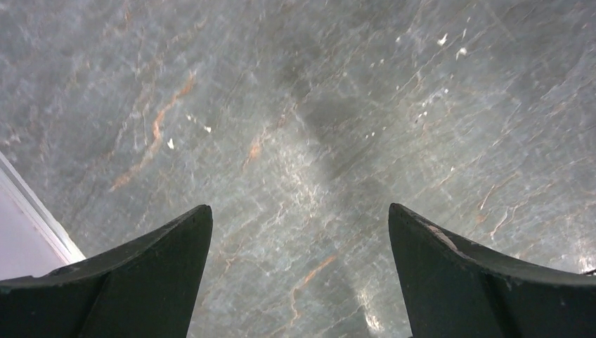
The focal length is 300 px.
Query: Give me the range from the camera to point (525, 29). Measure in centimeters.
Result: 30.7 centimeters
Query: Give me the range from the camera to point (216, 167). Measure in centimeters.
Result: 35.3 centimeters
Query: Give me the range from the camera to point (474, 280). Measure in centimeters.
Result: 7.4 centimeters
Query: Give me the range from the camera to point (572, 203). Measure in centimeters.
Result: 36.3 centimeters
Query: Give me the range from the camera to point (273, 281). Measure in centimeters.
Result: 39.8 centimeters
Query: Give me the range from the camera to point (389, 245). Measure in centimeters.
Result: 38.1 centimeters
